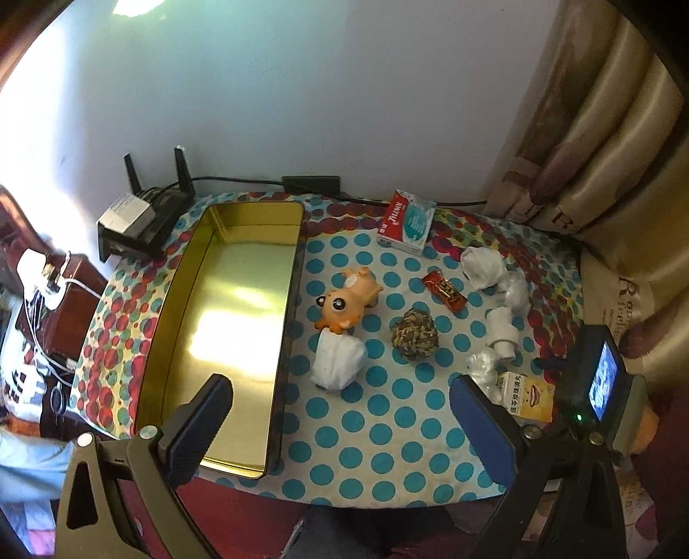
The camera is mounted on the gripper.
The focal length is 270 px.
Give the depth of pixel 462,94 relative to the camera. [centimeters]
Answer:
roughly 25.3cm
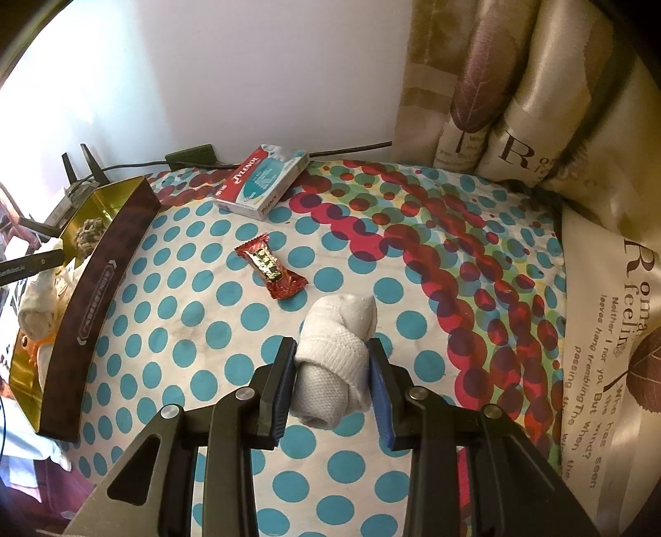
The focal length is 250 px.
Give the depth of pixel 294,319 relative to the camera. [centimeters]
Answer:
roughly 19.0cm
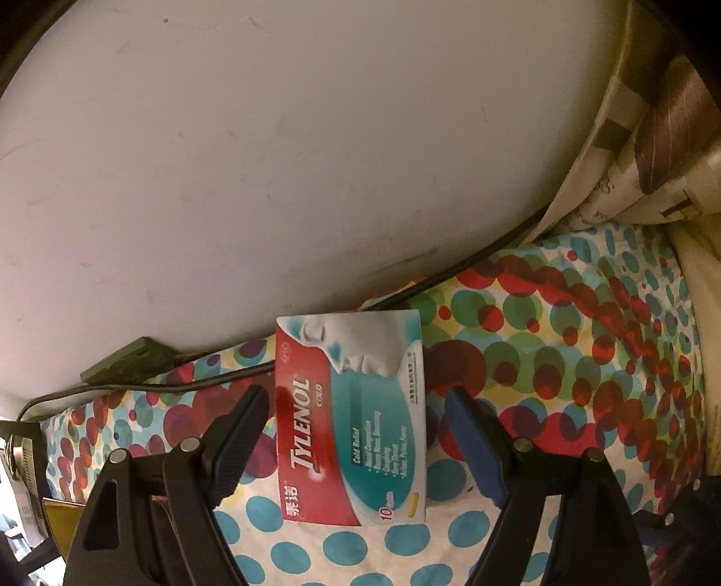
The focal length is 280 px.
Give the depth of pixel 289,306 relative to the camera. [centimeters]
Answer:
roughly 16.0cm
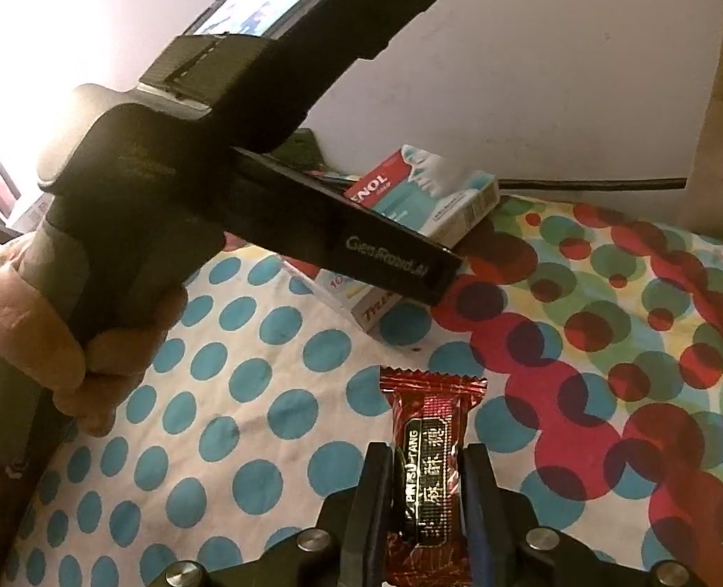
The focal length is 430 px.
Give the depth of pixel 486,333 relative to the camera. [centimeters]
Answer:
roughly 18.2cm
